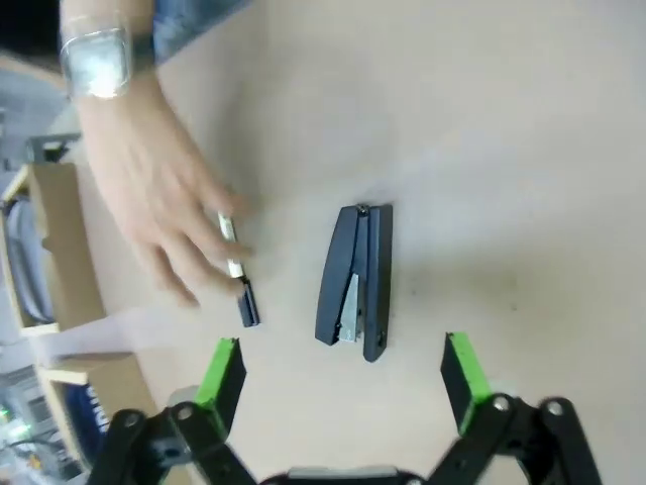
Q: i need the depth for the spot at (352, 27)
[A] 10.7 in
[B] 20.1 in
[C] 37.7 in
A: [A]
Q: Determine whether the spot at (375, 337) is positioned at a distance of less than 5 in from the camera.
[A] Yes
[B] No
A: [B]
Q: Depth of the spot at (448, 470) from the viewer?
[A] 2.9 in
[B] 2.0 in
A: [A]
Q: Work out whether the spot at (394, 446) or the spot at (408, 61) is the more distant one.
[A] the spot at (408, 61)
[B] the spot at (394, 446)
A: [B]
